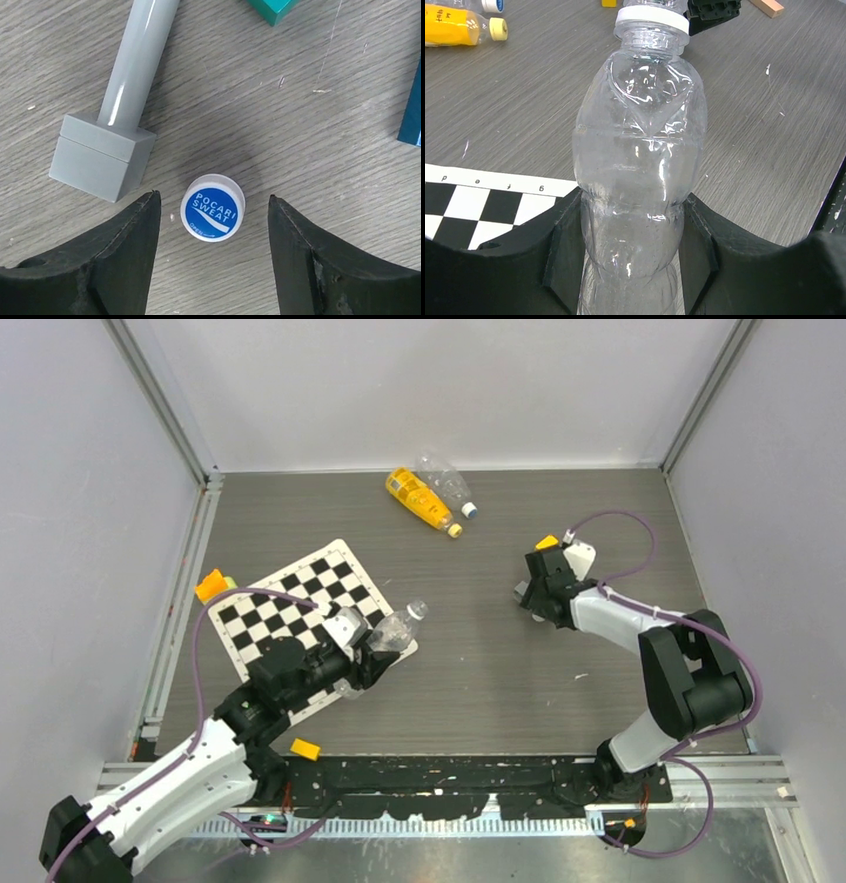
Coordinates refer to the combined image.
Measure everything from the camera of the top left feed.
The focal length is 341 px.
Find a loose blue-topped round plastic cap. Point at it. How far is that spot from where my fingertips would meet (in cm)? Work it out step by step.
Where the fingertips would meet: at (212, 204), depth ≈ 14.9 cm
Loose blue-topped round plastic cap: at (213, 209), depth ≈ 15.7 cm
Ahead = object depth − fingertip depth = 15.7 − 14.9 = 0.8 cm
Right of the fingertips ≈ 0.1 cm
Down from the fingertips ≈ 0.3 cm
Total distance = √(ahead² + right² + down²) = √(0.8² + 0.1² + 0.3²) = 0.9 cm
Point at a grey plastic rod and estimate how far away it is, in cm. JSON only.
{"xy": [135, 55], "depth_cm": 13.8}
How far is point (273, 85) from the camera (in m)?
0.159
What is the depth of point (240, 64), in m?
0.159
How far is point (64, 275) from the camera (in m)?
0.062
